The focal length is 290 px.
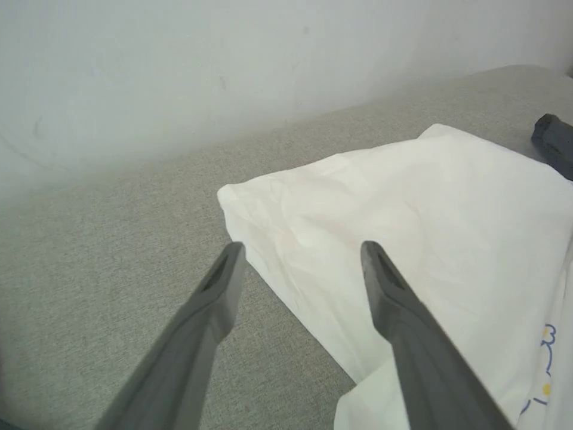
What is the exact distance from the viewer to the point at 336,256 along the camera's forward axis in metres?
0.228

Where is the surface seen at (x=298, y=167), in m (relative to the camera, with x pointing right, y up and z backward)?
(0.012, 0.046, -0.291)

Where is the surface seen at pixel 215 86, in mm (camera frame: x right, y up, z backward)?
(-98, 177, -414)

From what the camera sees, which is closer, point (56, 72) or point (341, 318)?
point (341, 318)

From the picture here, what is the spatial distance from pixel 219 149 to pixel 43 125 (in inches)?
9.19

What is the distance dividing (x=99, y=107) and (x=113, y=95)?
0.080 feet

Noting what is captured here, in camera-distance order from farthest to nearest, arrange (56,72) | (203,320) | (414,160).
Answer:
1. (56,72)
2. (414,160)
3. (203,320)

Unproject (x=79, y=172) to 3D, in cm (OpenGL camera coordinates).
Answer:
(-29.2, 5.9, -43.8)

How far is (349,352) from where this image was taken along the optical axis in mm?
189

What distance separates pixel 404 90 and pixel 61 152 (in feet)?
1.852

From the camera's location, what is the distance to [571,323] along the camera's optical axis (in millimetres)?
192

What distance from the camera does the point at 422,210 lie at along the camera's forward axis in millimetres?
252

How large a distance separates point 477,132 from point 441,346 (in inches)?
14.06

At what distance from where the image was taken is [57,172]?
436 mm

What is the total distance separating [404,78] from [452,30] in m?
0.106

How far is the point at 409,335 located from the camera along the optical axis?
67 mm

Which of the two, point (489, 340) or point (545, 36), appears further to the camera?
point (545, 36)

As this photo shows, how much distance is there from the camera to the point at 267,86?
17.36 inches

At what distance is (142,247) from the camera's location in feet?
0.804

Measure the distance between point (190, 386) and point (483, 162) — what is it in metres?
0.307

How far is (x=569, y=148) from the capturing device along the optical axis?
278mm

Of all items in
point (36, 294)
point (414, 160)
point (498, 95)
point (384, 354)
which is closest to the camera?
point (384, 354)
